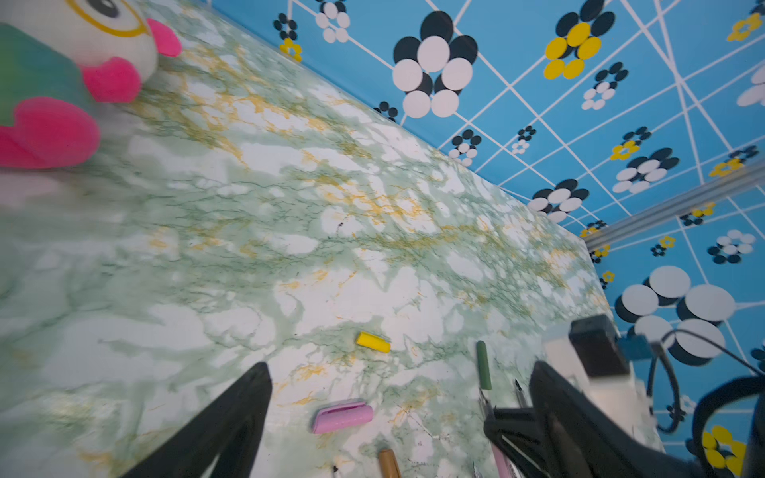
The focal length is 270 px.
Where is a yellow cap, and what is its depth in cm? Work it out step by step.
Location: (367, 339)
Edges: (358, 337), (390, 347)
Size in the image = √((390 - 358)² + (347 - 337)²) = 34 px
Real size ≈ 3.9 cm
Depth = focal length · real size / size in the image = 270 · 3.9 / 34 = 31.0 cm
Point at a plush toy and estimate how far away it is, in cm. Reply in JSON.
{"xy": [89, 42], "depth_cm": 21.6}
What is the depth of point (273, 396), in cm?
23.7
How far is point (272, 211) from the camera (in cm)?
31.0
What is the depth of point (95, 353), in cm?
19.1
